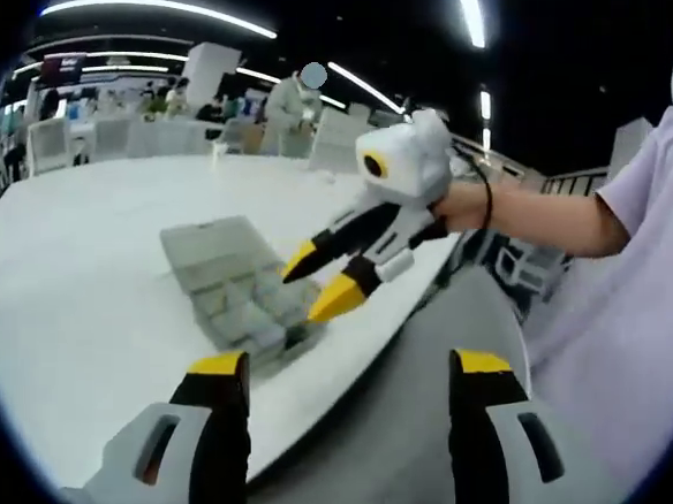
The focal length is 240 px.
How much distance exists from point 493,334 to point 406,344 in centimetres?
15.4

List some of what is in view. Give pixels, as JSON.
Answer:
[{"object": "white table", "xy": [92, 280]}, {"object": "pale sleeve", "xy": [645, 185]}, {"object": "clear plastic compartment box", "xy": [233, 281]}]

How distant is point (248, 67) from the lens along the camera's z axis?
13.861 ft

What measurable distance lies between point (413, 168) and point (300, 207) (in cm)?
60.5

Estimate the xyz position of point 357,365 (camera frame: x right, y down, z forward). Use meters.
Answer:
(0.027, 0.151, 0.301)

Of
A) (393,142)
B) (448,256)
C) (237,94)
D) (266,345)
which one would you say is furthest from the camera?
(237,94)

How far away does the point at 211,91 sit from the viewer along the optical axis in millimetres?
3814

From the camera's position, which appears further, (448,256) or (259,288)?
(448,256)

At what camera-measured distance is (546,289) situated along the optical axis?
1.721 metres

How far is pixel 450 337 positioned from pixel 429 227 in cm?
17.1

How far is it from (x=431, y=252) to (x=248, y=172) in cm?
81.5

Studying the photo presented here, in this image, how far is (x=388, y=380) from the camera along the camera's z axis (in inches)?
11.29

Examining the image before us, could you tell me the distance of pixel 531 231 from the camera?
21.5 cm

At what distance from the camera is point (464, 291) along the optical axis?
328mm

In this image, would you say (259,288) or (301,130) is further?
(301,130)

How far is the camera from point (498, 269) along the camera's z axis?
79.59 inches

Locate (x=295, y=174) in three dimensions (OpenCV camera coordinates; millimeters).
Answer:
(-208, -391, 1184)

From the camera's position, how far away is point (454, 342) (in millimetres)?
268
